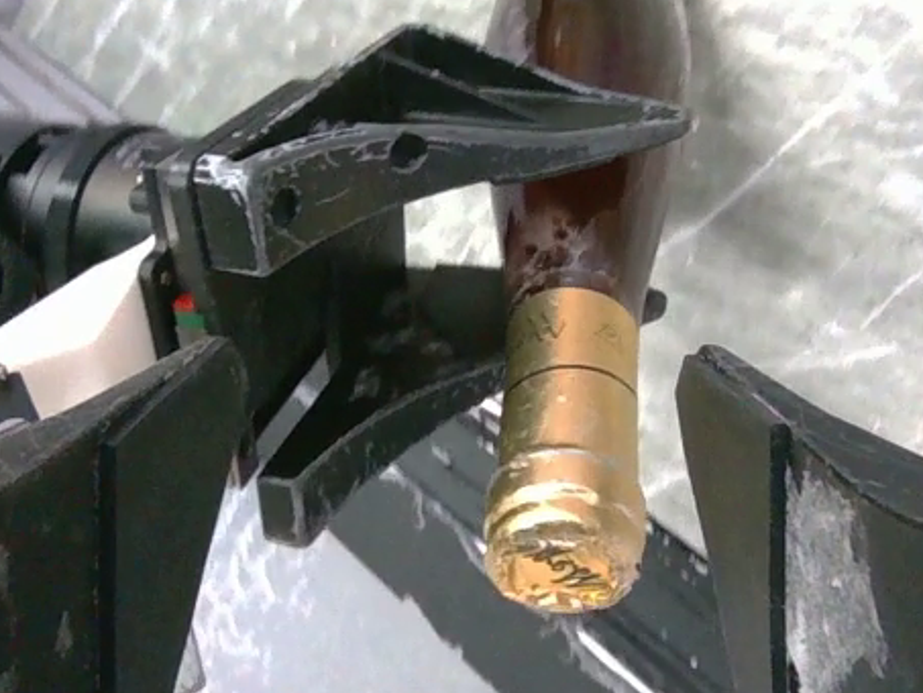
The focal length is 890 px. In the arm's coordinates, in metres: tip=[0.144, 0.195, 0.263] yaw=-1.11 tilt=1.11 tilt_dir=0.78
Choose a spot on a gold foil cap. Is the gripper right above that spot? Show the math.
Gold foil cap: pixel (563, 528)
Spot straight below the gripper: (564, 369)
Error right in the picture ≈ 0.009 m
Error up in the picture ≈ -0.029 m
Picture right, in the arm's axes = (cos(yaw), sin(yaw)) = (cos(-1.11), sin(-1.11)) = (0.445, -0.896)
Picture up, in the arm's axes = (-sin(yaw), cos(yaw)) = (0.896, 0.445)
Move = error right · picture right + error up · picture up = 0.009 · (0.445, -0.896) + (-0.029) · (0.896, 0.445) = (-0.022, -0.021) m
New position = tip + move = (0.144, 0.195) + (-0.022, -0.021) = (0.122, 0.174) m
Length of the move = √((-0.022)² + (-0.021)²) = 0.030 m
Lined up (within 0.02 m)? 0.030 ≥ 0.02, so no
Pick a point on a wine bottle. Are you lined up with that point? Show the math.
Wine bottle: pixel (587, 19)
Spot straight below the gripper: (564, 369)
Error right in the picture ≈ -0.028 m, after correcting for the viewing angle (in raw pixels, the point is right of the landing spot)
Error up in the picture ≈ 0.109 m
Picture right, in the arm's axes = (cos(yaw), sin(yaw)) = (cos(-1.11), sin(-1.11)) = (0.445, -0.896)
Picture up, in the arm's axes = (-sin(yaw), cos(yaw)) = (0.896, 0.445)
Move = error right · picture right + error up · picture up = -0.028 · (0.445, -0.896) + 0.109 · (0.896, 0.445) = (0.085, 0.074) m
New position = tip + move = (0.144, 0.195) + (0.085, 0.074) = (0.229, 0.269) m
Length of the move = √(0.085² + 0.074²) = 0.113 m
Lined up (within 0.02 m)? 0.113 ≥ 0.02, so no
